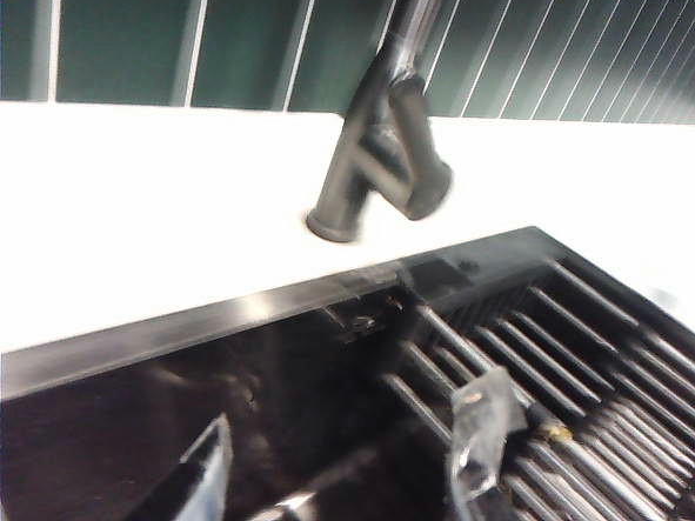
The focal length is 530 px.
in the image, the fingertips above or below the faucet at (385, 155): below
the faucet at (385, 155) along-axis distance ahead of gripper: 25.0 centimetres
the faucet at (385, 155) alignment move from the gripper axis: 0.6 centimetres right, 3.5 centimetres down
